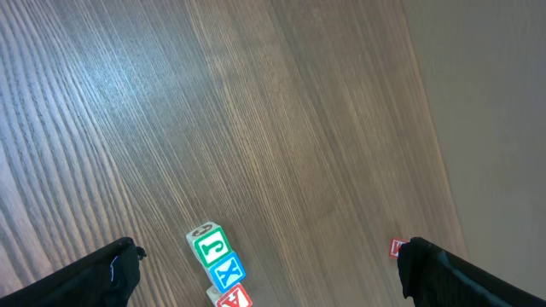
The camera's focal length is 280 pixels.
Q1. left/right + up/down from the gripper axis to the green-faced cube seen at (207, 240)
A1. The gripper should go 6.1 centimetres to the left and 11.3 centimetres down.

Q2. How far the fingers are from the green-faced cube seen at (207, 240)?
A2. Estimated at 17.9 centimetres.

